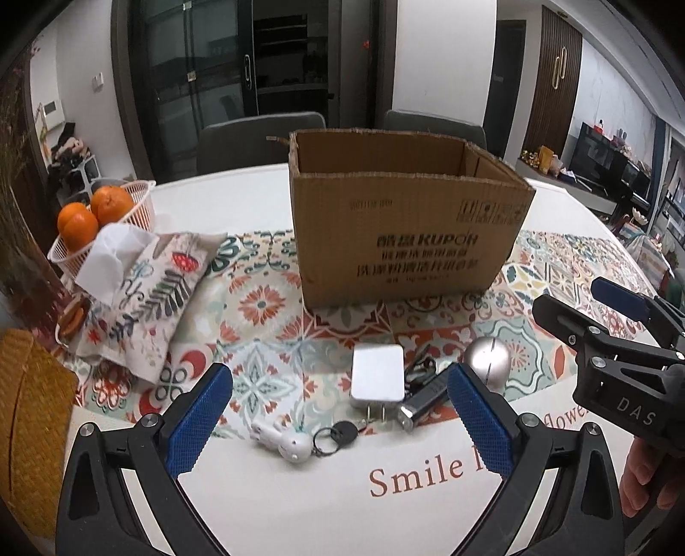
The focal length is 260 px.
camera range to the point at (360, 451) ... 183 mm
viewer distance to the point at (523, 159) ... 1943 mm
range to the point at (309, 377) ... 228 mm
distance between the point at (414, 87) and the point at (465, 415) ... 1494 mm
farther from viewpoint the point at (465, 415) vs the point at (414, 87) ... the point at (414, 87)
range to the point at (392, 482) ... 164 mm
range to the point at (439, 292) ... 282 mm
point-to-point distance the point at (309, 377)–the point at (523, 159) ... 2919 mm
